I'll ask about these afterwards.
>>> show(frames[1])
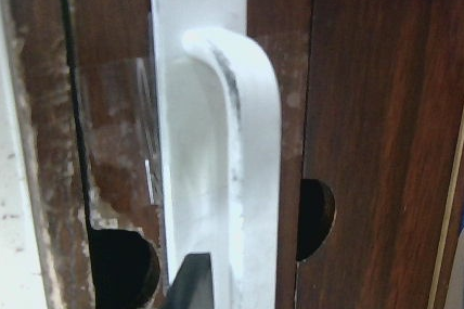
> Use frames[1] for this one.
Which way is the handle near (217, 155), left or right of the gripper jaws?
Left.
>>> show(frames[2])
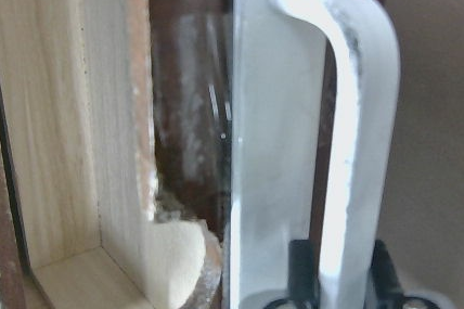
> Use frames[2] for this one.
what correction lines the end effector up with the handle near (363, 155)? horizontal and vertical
0.3 centimetres to the right, 4.5 centimetres up.
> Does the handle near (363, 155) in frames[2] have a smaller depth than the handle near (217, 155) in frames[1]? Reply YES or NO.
YES.
